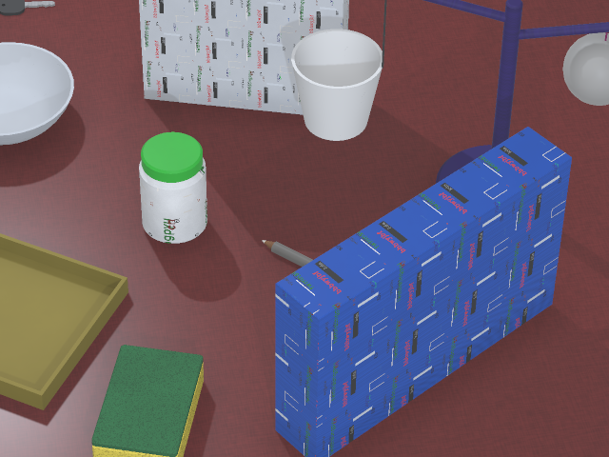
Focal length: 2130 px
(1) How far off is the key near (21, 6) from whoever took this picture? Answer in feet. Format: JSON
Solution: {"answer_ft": 7.4}
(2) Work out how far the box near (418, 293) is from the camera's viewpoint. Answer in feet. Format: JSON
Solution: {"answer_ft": 5.8}
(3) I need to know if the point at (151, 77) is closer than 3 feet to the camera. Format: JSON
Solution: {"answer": false}
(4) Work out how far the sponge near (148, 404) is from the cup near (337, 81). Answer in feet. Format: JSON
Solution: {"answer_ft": 1.3}
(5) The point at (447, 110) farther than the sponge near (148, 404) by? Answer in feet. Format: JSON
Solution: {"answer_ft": 1.1}
